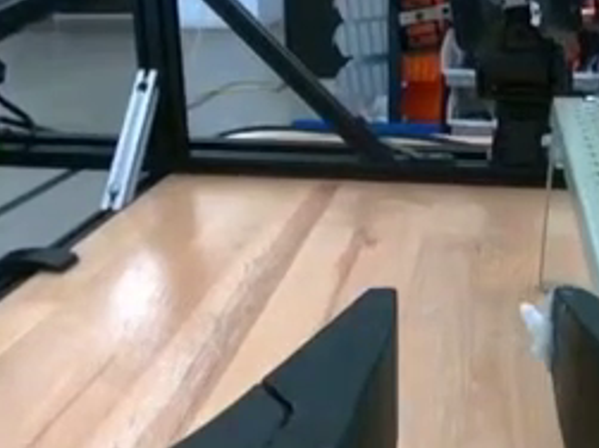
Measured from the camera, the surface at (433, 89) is 277.3 centimeters away.
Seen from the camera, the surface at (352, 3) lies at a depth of 285.8 centimeters.
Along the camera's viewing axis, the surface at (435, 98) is 278.6 centimeters out.
